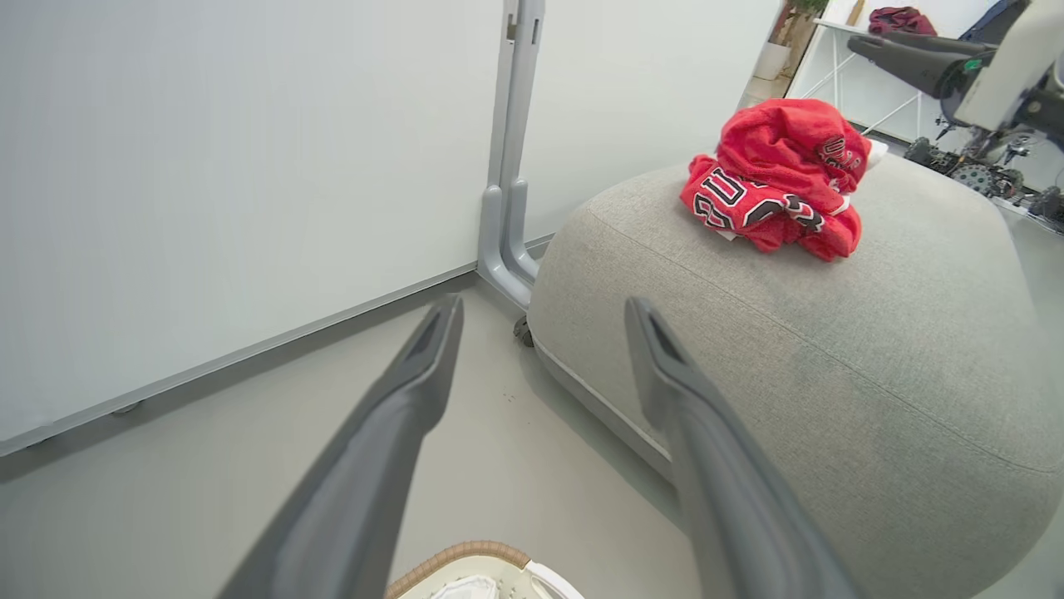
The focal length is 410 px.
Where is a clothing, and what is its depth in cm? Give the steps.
Pixel: (766, 192)
Endpoints: (765, 251), (787, 99)
Size in the image = √((787 − 765)² + (251 − 99)²) = 154 px
Physical size ≈ 15.8 cm
Distance from the camera = focal length × physical size ÷ size in the image = 410 × 15.8 ÷ 154 = 42.1 cm
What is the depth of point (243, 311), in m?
0.568
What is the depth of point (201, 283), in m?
0.510
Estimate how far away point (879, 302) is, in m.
0.408
